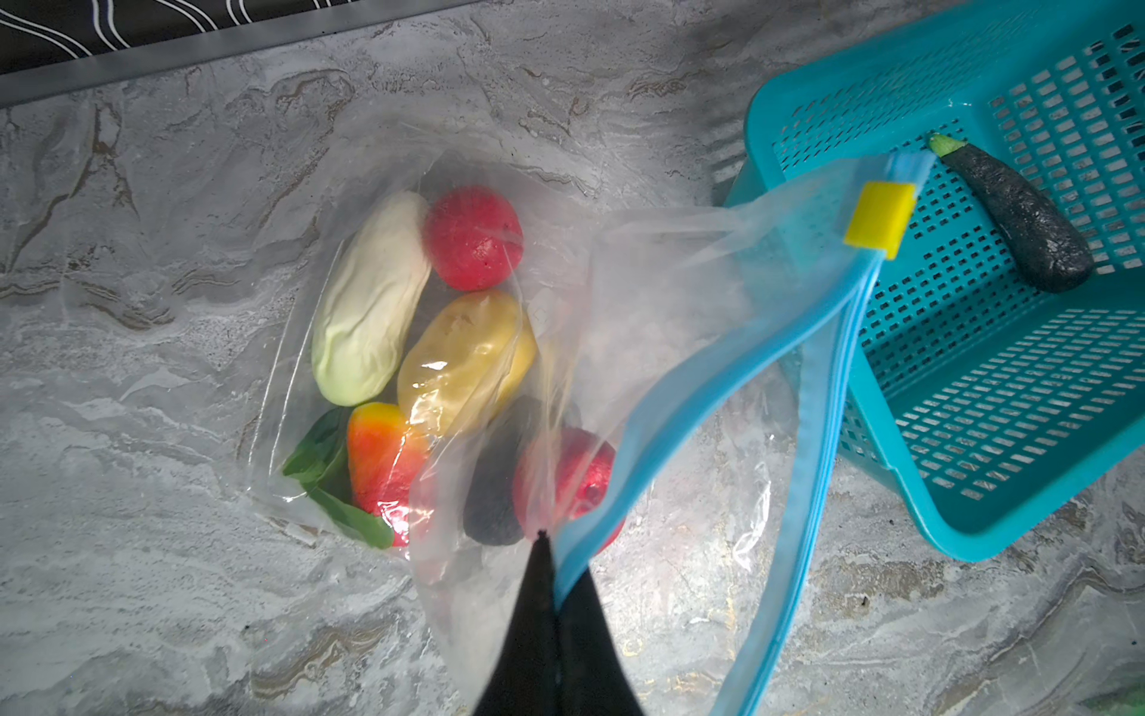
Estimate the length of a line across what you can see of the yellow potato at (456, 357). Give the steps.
Actual span ≈ 6.2 cm
Opposite edges: (424, 333), (510, 397)
Span in the image = √((510 − 424)² + (397 − 333)²) = 107 px
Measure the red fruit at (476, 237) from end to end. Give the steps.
Actual span ≈ 5.9 cm
Opposite edges: (426, 254), (519, 223)
Span in the image = √((519 − 426)² + (254 − 223)²) = 98 px
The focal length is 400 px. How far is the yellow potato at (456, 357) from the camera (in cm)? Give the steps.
Distance from the camera = focal length × actual span / span in the image = 400 × 6.2 / 107 = 23.2 cm
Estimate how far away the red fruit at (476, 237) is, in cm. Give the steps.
Distance from the camera = focal length × actual span / span in the image = 400 × 5.9 / 98 = 24.1 cm
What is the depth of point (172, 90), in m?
0.269
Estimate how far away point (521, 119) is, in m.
0.305
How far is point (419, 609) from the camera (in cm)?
25.9
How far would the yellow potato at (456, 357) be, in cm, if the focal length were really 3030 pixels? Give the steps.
Distance from the camera = focal length × actual span / span in the image = 3030 × 6.2 / 107 = 175.6 cm
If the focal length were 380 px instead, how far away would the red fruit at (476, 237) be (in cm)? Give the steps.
Distance from the camera = focal length × actual span / span in the image = 380 × 5.9 / 98 = 22.9 cm
